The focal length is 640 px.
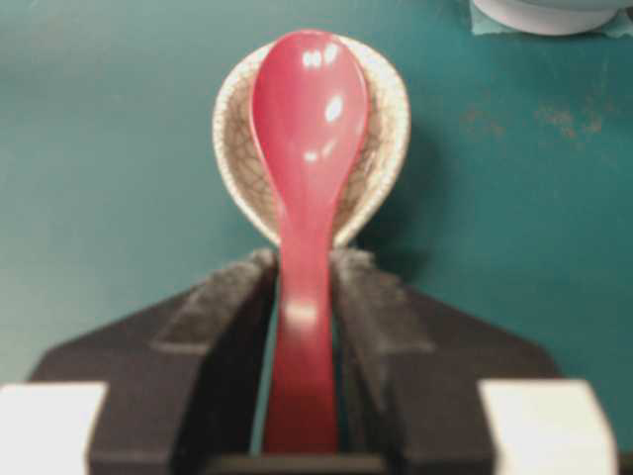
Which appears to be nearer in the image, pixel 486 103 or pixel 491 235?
pixel 491 235

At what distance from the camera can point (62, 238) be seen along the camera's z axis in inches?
8.81

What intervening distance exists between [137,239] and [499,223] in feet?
0.407

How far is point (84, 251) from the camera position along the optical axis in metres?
0.220

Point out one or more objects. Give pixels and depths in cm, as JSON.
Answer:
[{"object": "spoon", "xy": [306, 129], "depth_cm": 20.6}]

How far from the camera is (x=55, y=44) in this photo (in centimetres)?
28.4

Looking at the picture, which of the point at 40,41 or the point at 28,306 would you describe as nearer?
the point at 28,306

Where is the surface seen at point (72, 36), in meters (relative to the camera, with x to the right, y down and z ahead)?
(-0.107, -0.094, 0.286)

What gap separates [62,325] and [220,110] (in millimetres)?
87

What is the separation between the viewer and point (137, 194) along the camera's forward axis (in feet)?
0.766

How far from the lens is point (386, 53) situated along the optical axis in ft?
0.884

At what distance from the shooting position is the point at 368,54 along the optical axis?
22.5cm

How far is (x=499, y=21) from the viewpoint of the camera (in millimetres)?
270

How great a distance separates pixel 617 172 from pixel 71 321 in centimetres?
19.3

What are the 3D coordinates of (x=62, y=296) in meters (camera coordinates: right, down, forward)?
(-0.082, 0.016, 0.210)

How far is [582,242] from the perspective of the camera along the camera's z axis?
0.693 ft

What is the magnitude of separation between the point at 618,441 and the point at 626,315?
4.1cm

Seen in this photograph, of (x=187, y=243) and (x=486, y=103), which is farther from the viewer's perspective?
(x=486, y=103)
